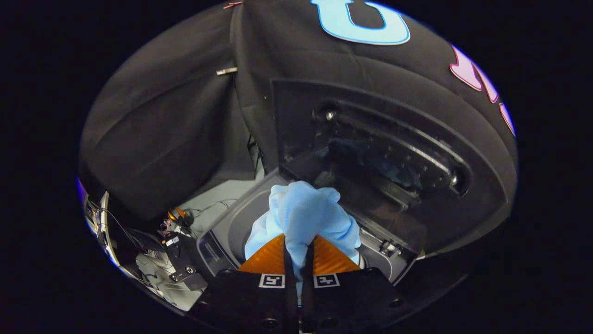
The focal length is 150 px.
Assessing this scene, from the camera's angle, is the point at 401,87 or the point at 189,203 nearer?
the point at 401,87

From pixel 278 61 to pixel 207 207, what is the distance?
113.7 cm

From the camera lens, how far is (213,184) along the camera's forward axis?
3.419 feet

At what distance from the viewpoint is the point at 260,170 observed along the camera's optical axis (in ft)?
4.465

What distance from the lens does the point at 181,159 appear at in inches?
28.22

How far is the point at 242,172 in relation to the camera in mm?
1173

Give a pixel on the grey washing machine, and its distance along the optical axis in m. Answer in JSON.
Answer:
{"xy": [231, 222], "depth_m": 0.269}

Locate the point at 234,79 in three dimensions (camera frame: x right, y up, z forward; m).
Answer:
(-0.359, 0.583, 0.614)

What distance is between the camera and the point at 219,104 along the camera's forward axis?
26.47 inches

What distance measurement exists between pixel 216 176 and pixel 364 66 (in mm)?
1172

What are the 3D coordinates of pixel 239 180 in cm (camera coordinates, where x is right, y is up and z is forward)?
(-49.4, -6.9, 116.0)

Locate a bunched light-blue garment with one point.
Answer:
(303, 218)

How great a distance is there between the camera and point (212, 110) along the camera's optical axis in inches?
26.30

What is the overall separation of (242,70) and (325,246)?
871mm

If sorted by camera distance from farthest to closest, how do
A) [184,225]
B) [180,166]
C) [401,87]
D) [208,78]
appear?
[184,225] → [180,166] → [208,78] → [401,87]

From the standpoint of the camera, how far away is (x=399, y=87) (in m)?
0.289

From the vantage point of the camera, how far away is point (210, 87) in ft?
1.815

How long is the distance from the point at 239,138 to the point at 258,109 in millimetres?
308

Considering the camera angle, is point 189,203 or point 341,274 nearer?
point 341,274
